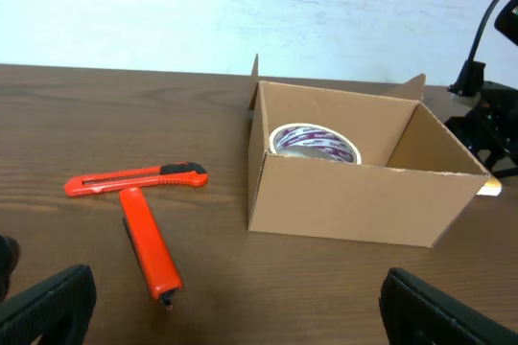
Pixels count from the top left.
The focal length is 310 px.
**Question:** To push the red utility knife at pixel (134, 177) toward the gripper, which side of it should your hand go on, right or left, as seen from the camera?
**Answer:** left

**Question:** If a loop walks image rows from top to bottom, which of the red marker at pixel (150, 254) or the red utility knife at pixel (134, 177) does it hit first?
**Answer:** the red utility knife

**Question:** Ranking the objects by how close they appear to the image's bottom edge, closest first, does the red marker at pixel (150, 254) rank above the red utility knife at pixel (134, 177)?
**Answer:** yes

